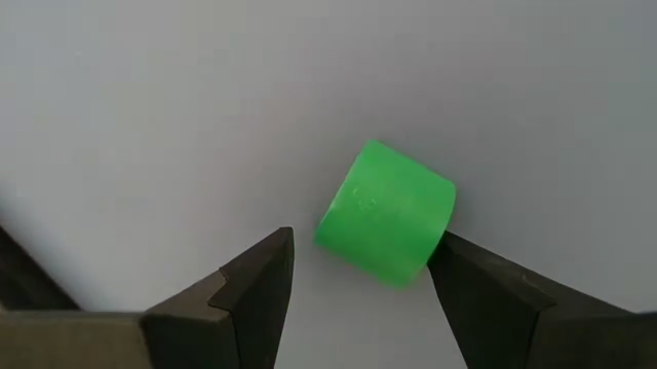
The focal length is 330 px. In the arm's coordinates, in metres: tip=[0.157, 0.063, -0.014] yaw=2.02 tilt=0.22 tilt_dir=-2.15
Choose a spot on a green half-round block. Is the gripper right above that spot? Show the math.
Green half-round block: pixel (382, 229)
Where the gripper would land: (362, 245)
Error right in the image ≈ 0.006 m
Error up in the image ≈ 0.012 m
Image right, in the arm's axes = (cos(yaw), sin(yaw)) = (cos(2.02), sin(2.02)) = (-0.434, 0.901)
Image up, in the arm's axes = (-sin(yaw), cos(yaw)) = (-0.901, -0.434)
Move = error right * image right + error up * image up = 0.006 * (-0.434, 0.901) + 0.012 * (-0.901, -0.434) = (-0.013, 0.000) m
Target = tip + move = (0.157, 0.063) + (-0.013, 0.000) = (0.144, 0.063) m
Distance to move = sqrt((-0.013)^2 + 0.000^2) = 0.013 m
Lined up (within 0.02 m)? 0.013 < 0.02, so yes
